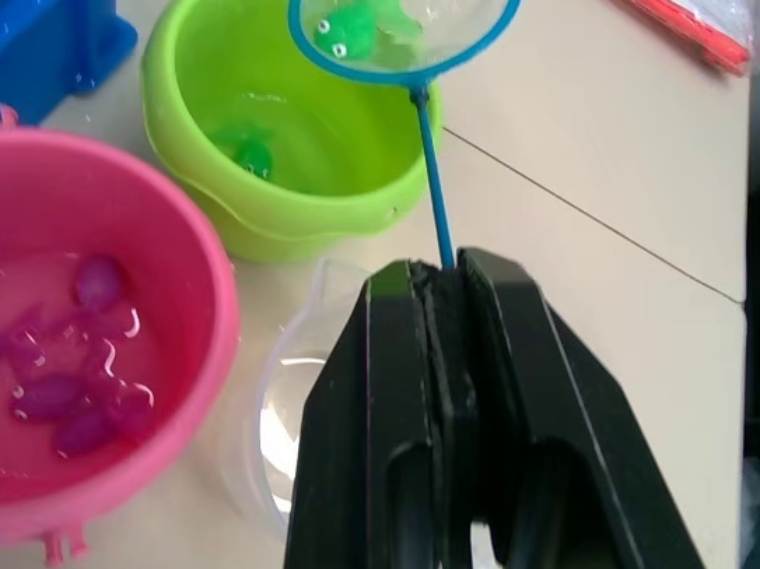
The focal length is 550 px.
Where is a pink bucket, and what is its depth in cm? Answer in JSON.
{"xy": [77, 340], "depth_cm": 20.4}
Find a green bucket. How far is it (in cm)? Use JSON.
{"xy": [287, 133], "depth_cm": 27.1}
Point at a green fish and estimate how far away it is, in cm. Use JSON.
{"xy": [357, 23], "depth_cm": 18.4}
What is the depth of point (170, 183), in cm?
17.5
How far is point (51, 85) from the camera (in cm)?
22.4
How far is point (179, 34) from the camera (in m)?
0.198
